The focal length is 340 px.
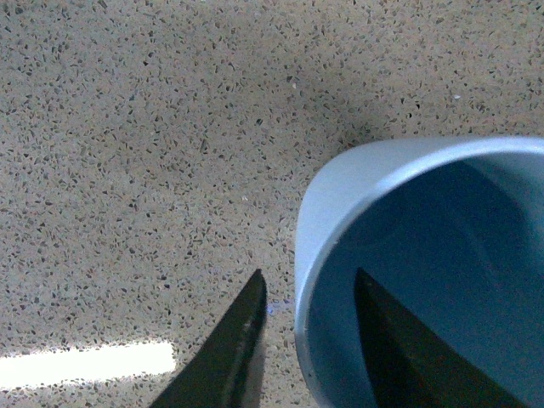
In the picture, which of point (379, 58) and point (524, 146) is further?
point (379, 58)

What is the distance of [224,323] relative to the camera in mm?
75

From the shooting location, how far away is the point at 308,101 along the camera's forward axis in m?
0.170

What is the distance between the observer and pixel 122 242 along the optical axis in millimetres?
172

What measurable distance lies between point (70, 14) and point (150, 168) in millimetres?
83

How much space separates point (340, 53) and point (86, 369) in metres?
0.209

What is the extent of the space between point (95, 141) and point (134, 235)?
1.98 inches

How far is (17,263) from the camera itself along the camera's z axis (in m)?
0.171

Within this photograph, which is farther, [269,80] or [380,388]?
[269,80]

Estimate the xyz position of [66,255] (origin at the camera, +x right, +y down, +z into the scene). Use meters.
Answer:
(-0.104, 0.024, 0.172)

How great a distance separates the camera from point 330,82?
16.9 cm

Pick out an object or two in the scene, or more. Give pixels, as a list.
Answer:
- cup [340, 190]

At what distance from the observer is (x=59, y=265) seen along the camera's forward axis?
17.2 cm

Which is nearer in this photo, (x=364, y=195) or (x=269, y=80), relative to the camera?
(x=364, y=195)

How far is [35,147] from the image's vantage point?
0.546 ft

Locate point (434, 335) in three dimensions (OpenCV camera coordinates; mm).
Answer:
(34, 26, 71)

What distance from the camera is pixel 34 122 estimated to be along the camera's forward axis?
6.51 inches

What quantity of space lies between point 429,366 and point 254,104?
0.140 m
